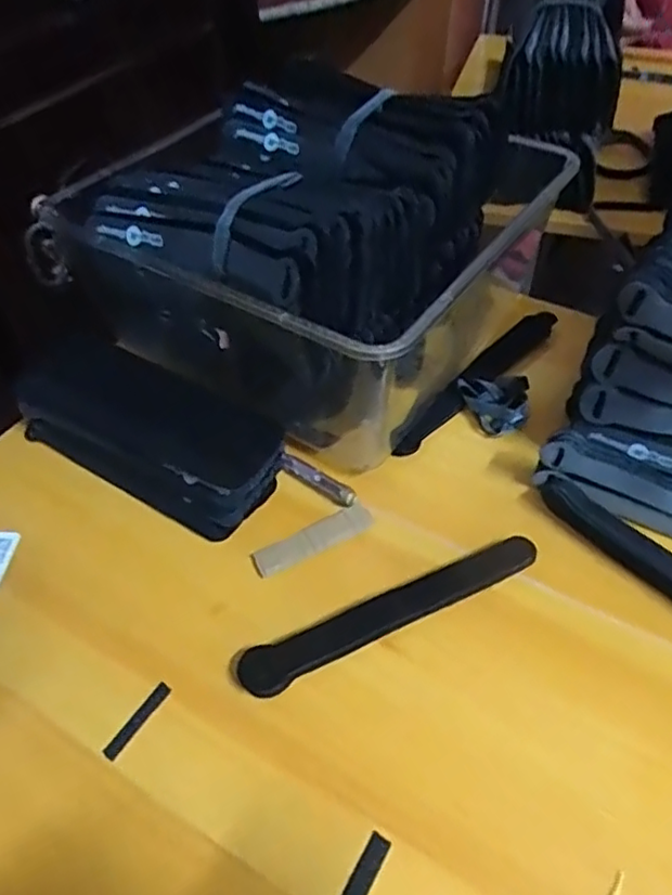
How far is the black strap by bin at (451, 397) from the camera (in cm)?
56.2
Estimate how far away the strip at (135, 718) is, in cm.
38.5
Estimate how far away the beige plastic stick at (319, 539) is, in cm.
45.6
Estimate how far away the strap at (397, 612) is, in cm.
42.2
